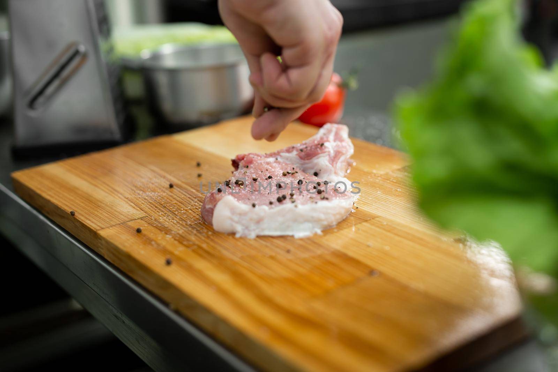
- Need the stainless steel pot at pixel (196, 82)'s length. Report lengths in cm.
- 15.7 cm
